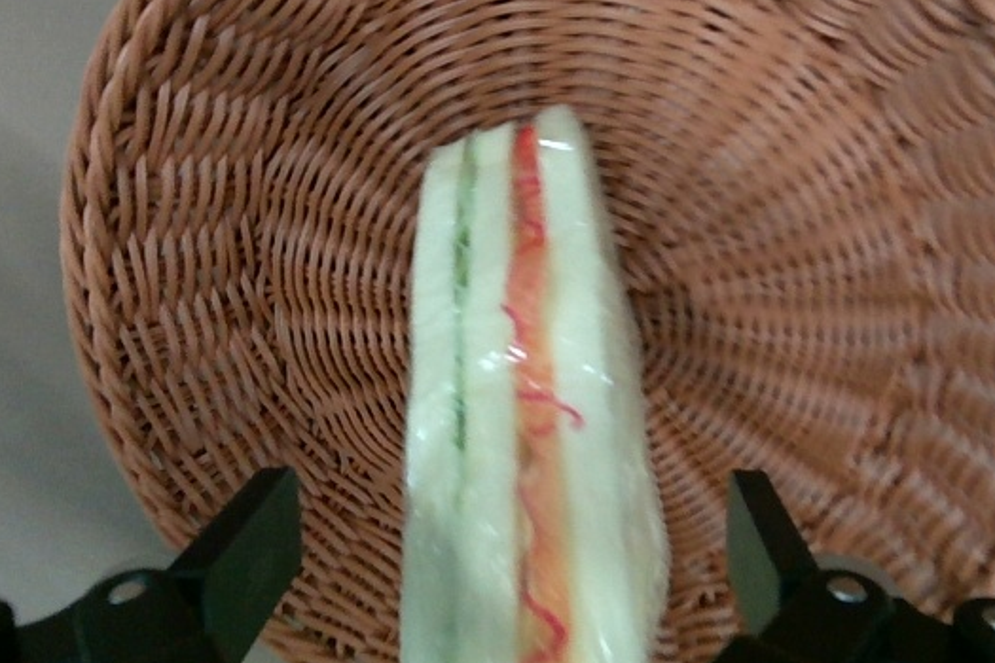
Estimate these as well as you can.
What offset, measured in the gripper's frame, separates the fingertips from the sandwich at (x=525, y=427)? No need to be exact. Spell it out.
Right by two millimetres, up by twelve millimetres and forward by one millimetre

